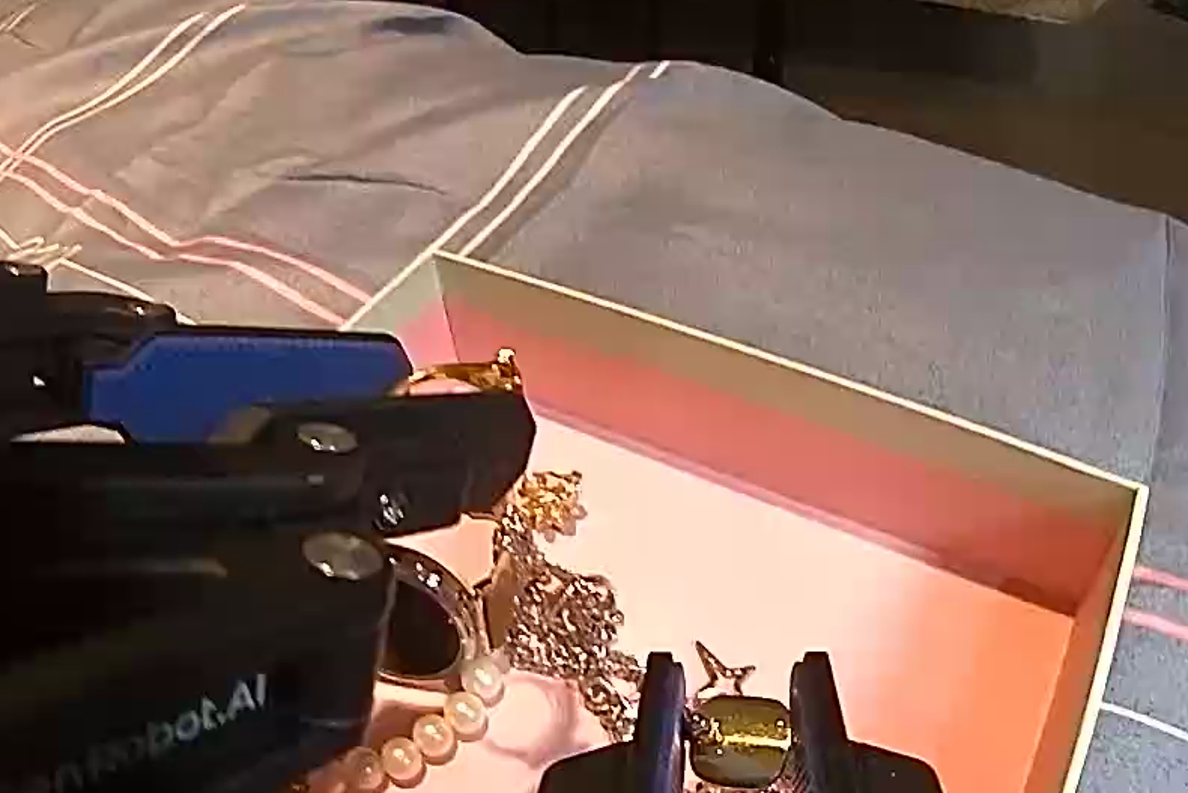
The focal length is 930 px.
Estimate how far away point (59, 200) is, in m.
0.365
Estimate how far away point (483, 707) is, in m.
0.205
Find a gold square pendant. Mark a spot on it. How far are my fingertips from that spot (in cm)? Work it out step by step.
Where the fingertips would meet: pixel (737, 698), depth ~ 12.9 cm
Gold square pendant: pixel (742, 732), depth ~ 12.1 cm
Ahead = object depth - fingertip depth = 12.1 - 12.9 = -0.8 cm
Right of the fingertips ~ 0.1 cm
Down from the fingertips ~ 0.3 cm
Straight-line distance = sqrt(ahead**2 + right**2 + down**2) = sqrt((-0.8)**2 + 0.1**2 + 0.3**2) = 0.9 cm
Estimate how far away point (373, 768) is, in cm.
19.0
